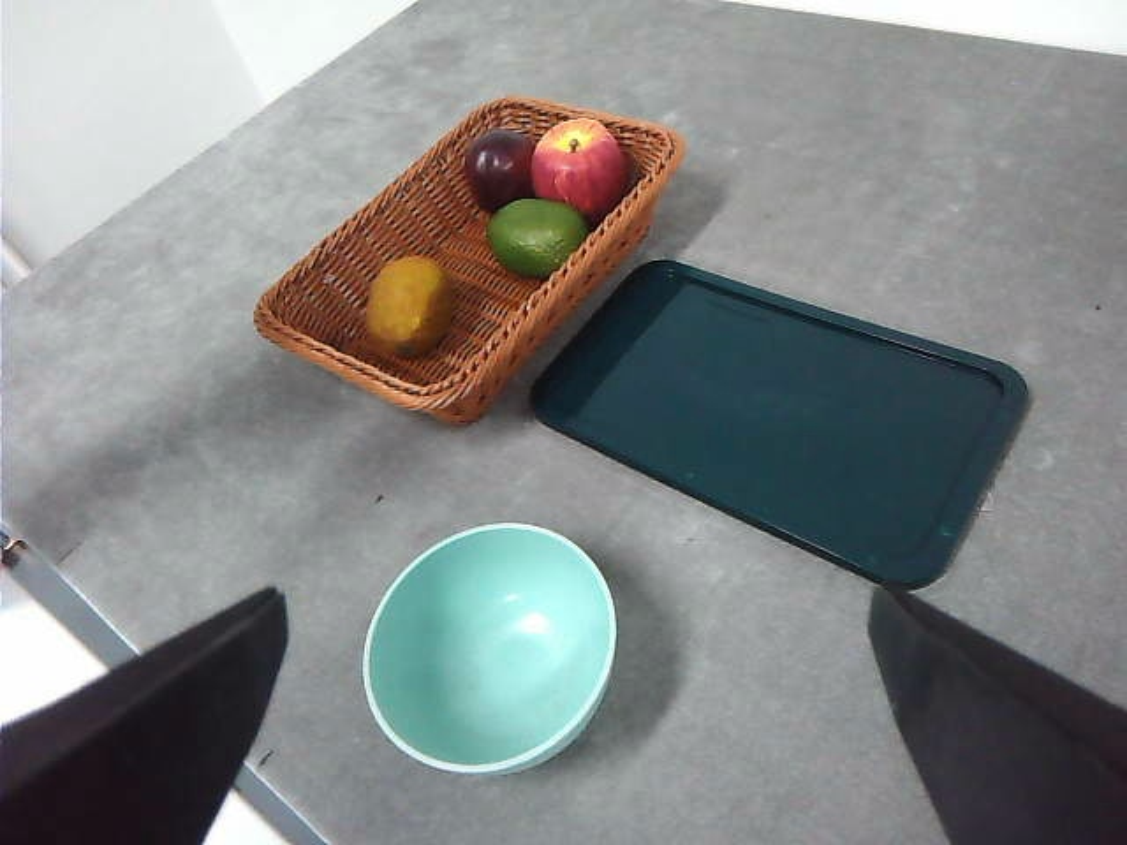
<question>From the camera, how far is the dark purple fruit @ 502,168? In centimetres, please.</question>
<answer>around 58.7 centimeters</answer>
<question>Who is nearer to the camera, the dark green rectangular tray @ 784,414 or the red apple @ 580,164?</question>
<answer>the dark green rectangular tray</answer>
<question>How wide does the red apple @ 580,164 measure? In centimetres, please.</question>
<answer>around 6.8 centimeters</answer>
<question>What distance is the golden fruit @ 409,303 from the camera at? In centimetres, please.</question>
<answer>around 52.6 centimeters</answer>
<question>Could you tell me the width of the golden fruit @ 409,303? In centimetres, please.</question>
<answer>around 5.9 centimeters</answer>
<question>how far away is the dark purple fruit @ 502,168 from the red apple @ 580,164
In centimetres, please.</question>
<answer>around 6.6 centimeters</answer>
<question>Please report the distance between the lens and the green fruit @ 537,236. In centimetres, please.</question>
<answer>around 54.1 centimeters</answer>
